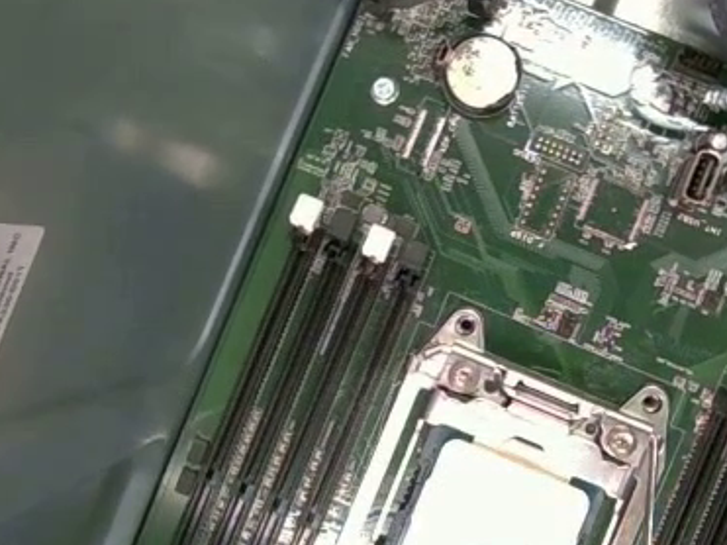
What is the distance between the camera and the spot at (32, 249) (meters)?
0.124
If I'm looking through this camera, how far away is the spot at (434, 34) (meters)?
0.217
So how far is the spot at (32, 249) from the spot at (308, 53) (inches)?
4.2
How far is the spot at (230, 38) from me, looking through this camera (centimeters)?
15.9
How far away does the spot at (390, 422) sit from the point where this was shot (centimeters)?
21.6
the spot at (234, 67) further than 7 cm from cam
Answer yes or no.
yes
